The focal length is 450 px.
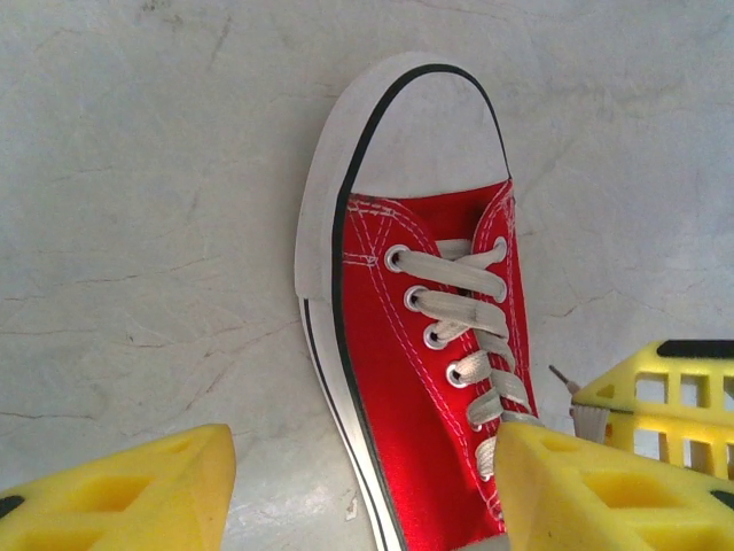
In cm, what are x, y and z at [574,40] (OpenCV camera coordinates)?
(12.3, -13.6, 25.6)

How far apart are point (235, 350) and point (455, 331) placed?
0.256 ft

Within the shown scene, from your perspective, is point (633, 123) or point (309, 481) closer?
point (309, 481)

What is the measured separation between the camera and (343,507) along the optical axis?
0.182m

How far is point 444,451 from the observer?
6.42 inches

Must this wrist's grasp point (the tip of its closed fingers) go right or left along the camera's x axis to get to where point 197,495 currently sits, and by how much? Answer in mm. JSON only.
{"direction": "left", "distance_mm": 28}

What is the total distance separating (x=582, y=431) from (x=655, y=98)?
0.253 m

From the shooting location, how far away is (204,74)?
0.154 metres

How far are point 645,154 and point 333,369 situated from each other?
0.870 feet

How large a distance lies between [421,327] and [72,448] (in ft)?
0.384

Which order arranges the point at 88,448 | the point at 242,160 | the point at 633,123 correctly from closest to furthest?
the point at 88,448 < the point at 242,160 < the point at 633,123

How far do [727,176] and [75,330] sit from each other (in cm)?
44.7

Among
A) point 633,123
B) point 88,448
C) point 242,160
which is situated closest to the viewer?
point 88,448

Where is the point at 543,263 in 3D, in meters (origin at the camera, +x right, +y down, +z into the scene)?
(0.099, -0.007, 0.243)

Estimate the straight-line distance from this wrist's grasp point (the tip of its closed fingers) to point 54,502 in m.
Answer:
0.053

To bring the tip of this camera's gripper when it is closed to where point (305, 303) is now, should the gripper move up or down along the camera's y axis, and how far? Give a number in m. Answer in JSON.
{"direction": "up", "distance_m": 0.026}

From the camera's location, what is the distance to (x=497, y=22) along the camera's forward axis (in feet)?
0.738

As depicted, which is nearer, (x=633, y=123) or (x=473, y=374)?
(x=473, y=374)

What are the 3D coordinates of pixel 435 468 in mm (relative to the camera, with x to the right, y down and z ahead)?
(27, 69, 161)

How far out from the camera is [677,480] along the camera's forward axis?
66 mm

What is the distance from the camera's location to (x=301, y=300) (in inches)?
6.57

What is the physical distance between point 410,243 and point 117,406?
0.108 meters

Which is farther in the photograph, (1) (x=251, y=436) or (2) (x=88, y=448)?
(1) (x=251, y=436)

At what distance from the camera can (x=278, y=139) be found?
0.168 m

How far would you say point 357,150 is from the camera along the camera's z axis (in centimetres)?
14.4

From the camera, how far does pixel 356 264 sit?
14.9 centimetres

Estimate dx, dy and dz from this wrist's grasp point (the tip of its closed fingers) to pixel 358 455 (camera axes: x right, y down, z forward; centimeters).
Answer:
(-0.2, 3.1, 7.4)
